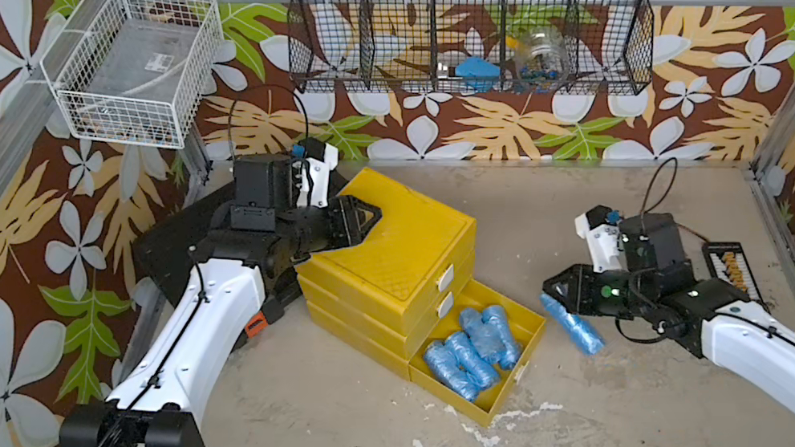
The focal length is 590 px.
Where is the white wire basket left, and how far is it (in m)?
(128, 61), 0.871 m
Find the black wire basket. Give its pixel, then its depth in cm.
(399, 26), 98.2 cm
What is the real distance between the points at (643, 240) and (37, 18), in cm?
83.1
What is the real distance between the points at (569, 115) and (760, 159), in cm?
43.2
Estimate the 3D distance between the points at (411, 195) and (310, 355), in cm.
32.5
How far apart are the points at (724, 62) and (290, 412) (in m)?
0.97
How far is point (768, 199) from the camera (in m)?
1.25
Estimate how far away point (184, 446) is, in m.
0.43
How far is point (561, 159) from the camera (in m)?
1.27
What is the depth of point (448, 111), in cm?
116.3
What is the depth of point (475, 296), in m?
0.99
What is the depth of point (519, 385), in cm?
91.6
